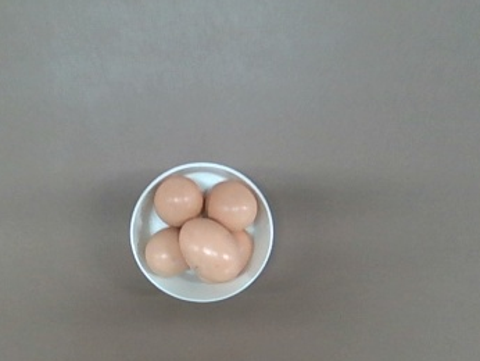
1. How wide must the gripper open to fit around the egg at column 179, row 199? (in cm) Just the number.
3.8
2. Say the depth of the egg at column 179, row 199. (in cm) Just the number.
42.7
